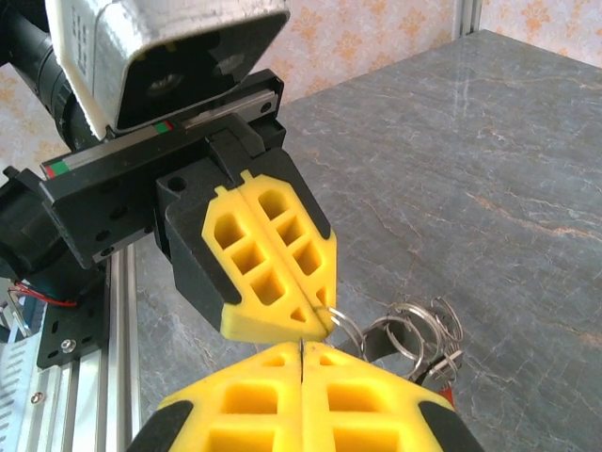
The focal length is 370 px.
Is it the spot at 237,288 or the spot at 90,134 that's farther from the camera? the spot at 90,134
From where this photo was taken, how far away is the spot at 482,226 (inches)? 14.9 in
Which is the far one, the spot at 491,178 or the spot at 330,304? the spot at 491,178
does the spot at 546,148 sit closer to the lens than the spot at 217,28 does no
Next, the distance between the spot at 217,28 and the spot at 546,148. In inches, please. 18.7 in
